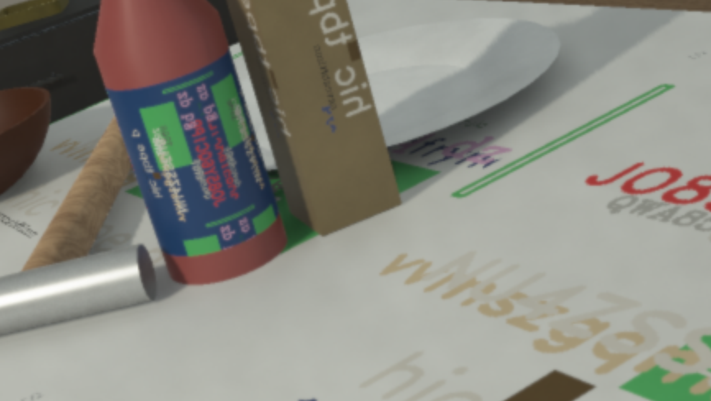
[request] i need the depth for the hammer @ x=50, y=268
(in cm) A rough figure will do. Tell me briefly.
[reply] It's roughly 60 cm from the lens.
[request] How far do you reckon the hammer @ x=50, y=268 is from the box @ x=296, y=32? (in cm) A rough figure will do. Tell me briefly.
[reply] It's about 16 cm.
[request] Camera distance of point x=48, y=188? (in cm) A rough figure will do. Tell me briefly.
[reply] About 81 cm.
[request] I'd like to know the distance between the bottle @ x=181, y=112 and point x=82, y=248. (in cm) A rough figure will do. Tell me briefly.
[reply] Somewhere around 12 cm.
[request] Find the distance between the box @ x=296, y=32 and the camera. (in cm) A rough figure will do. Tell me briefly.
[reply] 59 cm, roughly.
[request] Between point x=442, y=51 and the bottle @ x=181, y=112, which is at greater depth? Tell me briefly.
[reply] My answer is point x=442, y=51.
